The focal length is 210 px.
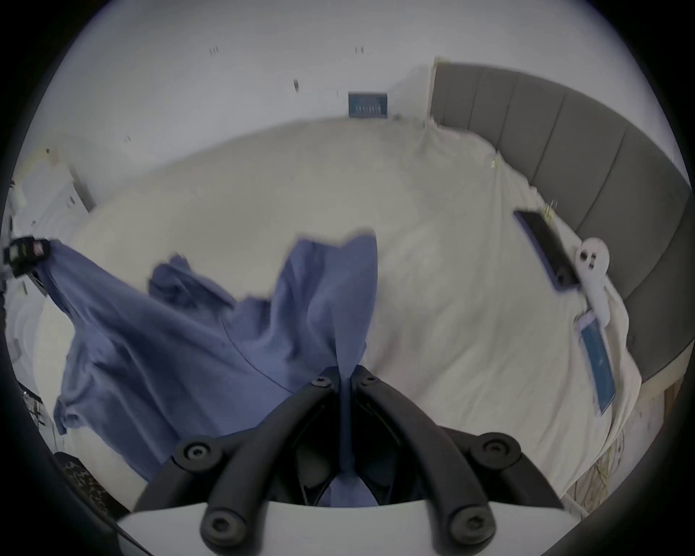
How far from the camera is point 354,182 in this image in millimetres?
313

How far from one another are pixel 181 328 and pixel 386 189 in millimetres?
331

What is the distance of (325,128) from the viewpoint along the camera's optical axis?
560 millimetres

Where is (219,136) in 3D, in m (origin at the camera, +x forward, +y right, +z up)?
(0.690, -0.601, 0.668)

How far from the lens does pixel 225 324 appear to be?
6.90 inches

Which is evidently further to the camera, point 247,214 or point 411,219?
point 247,214

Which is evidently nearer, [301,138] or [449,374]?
[449,374]

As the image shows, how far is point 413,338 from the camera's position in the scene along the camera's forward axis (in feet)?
0.574

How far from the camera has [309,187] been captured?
1.018 ft

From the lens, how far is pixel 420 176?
323 mm

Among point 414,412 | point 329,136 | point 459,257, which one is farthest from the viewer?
point 329,136

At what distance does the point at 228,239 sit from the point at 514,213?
1.499 feet

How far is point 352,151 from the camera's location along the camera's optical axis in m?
0.400

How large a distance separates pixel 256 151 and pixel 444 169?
18.84 inches

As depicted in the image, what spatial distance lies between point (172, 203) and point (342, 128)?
0.537 m

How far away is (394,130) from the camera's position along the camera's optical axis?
0.515 meters

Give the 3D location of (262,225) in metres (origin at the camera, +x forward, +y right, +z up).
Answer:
(0.263, -0.118, 0.074)

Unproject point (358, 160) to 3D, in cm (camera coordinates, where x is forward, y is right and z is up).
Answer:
(36.6, 2.2, 23.4)

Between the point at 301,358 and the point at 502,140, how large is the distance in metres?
0.642

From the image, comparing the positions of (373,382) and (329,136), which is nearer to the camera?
(373,382)

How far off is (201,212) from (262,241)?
0.177 meters

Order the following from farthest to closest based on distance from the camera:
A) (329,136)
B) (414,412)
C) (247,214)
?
(329,136) > (247,214) > (414,412)

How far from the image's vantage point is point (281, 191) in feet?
1.014
